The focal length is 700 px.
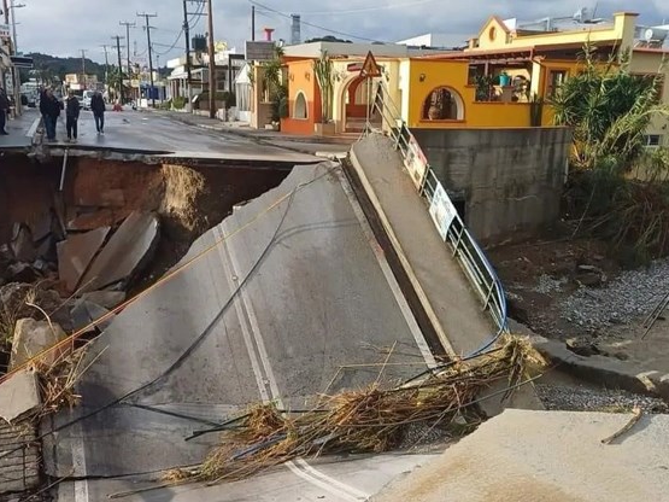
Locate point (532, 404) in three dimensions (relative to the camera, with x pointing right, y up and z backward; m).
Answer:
(2.32, -1.80, -8.12)

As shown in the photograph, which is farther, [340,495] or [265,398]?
[265,398]

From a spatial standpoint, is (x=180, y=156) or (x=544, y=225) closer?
(x=180, y=156)

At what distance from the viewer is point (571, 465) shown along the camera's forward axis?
2795 millimetres

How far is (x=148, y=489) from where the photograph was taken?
691 centimetres

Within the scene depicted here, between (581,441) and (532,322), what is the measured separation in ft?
38.8

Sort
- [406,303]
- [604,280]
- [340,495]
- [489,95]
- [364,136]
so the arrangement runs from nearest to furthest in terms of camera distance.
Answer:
[340,495] < [406,303] < [364,136] < [604,280] < [489,95]

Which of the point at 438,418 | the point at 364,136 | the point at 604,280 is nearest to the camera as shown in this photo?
the point at 438,418

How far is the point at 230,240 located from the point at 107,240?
14.5ft

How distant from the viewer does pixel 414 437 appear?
755 centimetres

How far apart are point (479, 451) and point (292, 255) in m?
7.56

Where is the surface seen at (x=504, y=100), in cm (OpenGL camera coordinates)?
(599, 529, -2442)

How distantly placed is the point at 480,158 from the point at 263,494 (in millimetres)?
11553

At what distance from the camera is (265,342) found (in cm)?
904

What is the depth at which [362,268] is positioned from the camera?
1027cm

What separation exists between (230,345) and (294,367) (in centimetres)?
91

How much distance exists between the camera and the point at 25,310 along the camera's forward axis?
454 inches

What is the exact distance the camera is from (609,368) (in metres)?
10.2

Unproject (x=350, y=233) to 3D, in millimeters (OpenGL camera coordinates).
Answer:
(246, 273, -10904)

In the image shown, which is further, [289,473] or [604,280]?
[604,280]

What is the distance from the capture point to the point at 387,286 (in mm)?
9988

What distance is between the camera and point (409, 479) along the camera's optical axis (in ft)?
9.95

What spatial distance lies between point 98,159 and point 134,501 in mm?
10055
